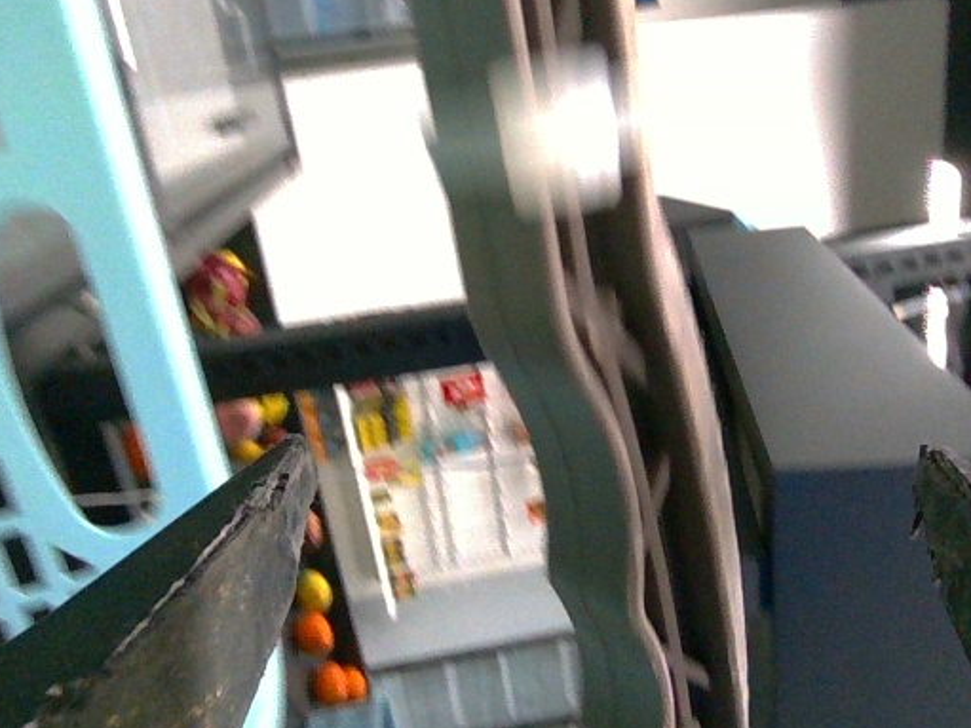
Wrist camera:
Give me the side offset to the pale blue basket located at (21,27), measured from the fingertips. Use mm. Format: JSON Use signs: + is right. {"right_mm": -151}
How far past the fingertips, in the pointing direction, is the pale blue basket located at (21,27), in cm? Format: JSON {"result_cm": 13.8}
